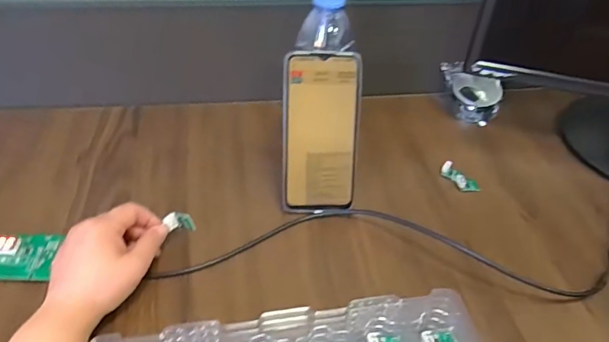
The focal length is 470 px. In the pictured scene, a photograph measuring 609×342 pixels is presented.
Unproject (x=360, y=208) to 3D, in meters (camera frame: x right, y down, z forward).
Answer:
(0.060, 0.040, 0.502)

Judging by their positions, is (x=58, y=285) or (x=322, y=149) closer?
(x=58, y=285)

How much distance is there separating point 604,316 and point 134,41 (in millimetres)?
663

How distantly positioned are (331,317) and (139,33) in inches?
20.26

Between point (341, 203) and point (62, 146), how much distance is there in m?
0.33

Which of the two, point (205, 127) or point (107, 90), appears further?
point (107, 90)

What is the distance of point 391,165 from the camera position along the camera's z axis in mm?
543

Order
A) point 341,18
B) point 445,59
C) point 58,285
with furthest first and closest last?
point 445,59, point 341,18, point 58,285

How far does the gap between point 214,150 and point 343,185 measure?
0.562 ft

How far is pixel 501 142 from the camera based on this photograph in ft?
2.00

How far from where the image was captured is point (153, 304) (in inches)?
15.89

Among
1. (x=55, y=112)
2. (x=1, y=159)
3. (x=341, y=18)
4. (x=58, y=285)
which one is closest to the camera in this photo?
(x=58, y=285)

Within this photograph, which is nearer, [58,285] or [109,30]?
[58,285]

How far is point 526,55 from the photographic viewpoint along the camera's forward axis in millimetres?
1063

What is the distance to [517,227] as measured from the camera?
50.0cm

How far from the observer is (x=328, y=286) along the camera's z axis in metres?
0.43

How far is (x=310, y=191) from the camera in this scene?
485mm

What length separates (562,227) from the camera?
50.1 cm

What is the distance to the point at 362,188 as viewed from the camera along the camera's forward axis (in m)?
0.52

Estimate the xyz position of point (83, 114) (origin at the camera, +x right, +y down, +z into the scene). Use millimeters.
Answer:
(-277, -71, 585)

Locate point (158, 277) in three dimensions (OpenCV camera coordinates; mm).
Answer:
(-132, 96, 422)

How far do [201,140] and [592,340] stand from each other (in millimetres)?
454

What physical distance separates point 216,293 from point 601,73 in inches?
34.79
